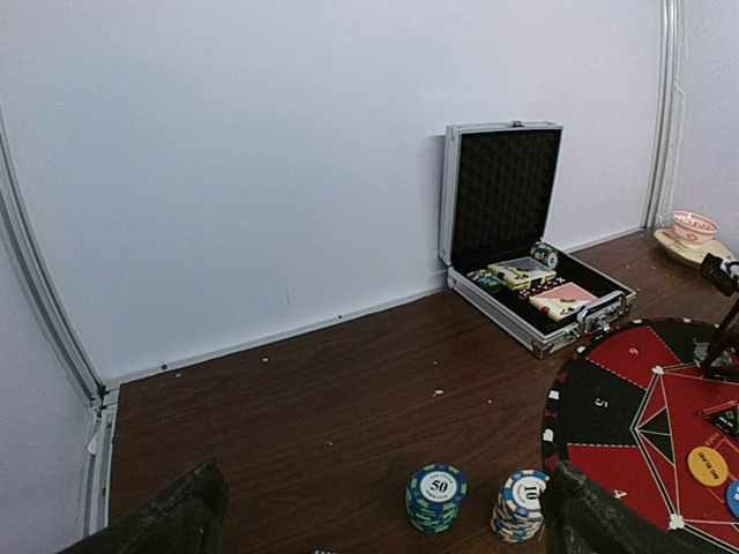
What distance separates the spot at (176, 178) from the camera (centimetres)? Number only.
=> 39.1
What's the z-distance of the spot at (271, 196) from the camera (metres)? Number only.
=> 0.451
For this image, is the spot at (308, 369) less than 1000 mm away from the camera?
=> yes
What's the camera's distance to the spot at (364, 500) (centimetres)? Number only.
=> 29.2
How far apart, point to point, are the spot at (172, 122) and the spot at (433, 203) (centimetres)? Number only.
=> 36.5
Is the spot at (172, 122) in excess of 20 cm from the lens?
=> yes
